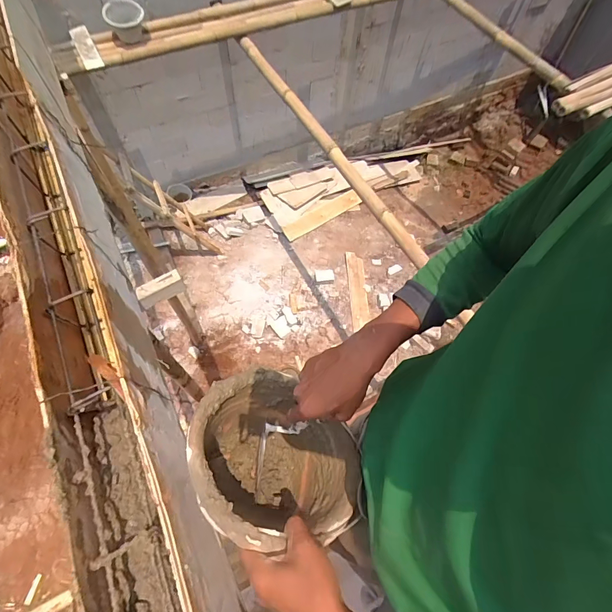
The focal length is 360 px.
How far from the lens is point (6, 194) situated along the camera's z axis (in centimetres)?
69.2

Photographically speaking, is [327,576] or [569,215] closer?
[569,215]

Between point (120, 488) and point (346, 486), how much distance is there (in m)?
0.359

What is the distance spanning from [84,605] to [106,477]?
18.8 cm

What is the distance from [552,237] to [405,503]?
0.964 ft

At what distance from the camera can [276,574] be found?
0.377 metres

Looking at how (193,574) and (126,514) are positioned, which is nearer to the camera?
(193,574)

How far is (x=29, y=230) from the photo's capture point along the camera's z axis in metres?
0.697

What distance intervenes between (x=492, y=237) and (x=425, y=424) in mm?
230

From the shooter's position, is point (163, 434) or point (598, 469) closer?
point (598, 469)

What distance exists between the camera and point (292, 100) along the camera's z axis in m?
2.530

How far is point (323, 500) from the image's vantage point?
536 mm

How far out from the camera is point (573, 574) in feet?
0.661

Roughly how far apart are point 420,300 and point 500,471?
22.2 cm

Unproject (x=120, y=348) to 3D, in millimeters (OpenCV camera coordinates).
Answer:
(-301, 68, 587)

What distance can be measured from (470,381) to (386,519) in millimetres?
195

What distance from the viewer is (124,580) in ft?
1.723

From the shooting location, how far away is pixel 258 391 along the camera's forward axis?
1.919ft

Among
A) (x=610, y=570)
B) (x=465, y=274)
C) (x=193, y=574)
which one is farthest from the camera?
(x=193, y=574)

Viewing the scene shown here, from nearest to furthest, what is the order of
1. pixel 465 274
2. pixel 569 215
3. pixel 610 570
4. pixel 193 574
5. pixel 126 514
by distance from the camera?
pixel 610 570 → pixel 569 215 → pixel 465 274 → pixel 193 574 → pixel 126 514

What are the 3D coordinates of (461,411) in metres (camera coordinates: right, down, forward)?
(0.140, 0.095, 0.324)

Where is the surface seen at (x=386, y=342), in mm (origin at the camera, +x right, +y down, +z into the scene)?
(97, 44, 437)

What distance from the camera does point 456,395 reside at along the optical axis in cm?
33.4
